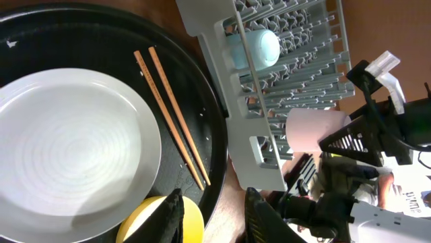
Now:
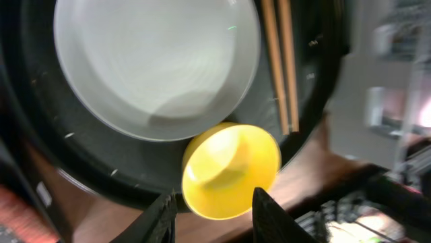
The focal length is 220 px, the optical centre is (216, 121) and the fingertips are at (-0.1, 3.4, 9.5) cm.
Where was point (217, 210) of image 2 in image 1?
out of view
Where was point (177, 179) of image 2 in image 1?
out of view
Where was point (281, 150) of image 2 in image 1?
[202, 208]
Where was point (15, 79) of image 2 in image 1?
out of view
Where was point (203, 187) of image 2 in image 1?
out of view
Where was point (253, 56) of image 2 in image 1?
[157, 138]
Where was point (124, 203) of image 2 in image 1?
out of view
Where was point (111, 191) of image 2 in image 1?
out of view
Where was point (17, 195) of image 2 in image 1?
out of view
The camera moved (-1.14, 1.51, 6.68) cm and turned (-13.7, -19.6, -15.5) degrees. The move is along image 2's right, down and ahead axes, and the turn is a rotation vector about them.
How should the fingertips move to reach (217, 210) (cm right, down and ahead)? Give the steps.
Same point in image 1: out of view, so can't triangulate
Depth ≈ 26.8 cm
Right of the camera = (x - centre x) * depth / focal length = (217 - 216) * 26.8 / 220 = 0.1 cm
Down from the camera = (y - centre y) * depth / focal length = (210 - 121) * 26.8 / 220 = 10.8 cm
From the fingertips = (right, down, depth) - fingertips = (0.1, 10.8, 26.8) - (-0.1, 3.4, 9.5) = (0.2, 7.4, 17.3) cm
Would the fingertips close on that exact spot? no
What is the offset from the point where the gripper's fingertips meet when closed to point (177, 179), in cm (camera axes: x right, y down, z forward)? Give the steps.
Same point in image 1: out of view, so can't triangulate
Depth ≈ 28.0 cm
Right of the camera = (x - centre x) * depth / focal length = (177 - 216) * 28.0 / 220 = -5.0 cm
Down from the camera = (y - centre y) * depth / focal length = (179 - 121) * 28.0 / 220 = 7.4 cm
From the fingertips = (right, down, depth) - fingertips = (-5.0, 7.4, 28.0) - (-0.1, 3.4, 9.5) = (-4.9, 4.0, 18.5) cm
Would the fingertips close on that exact spot? no
